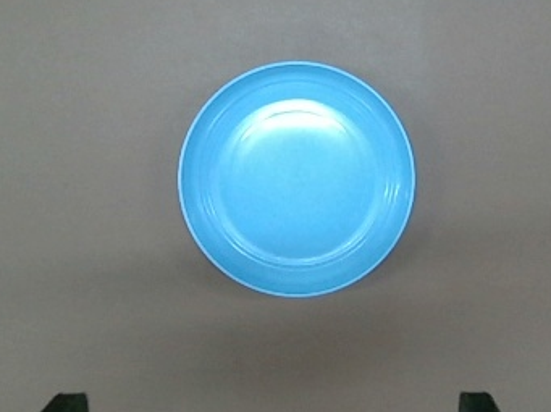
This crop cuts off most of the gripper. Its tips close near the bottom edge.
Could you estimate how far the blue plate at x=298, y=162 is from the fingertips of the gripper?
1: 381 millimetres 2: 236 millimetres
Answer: 1: 381 millimetres
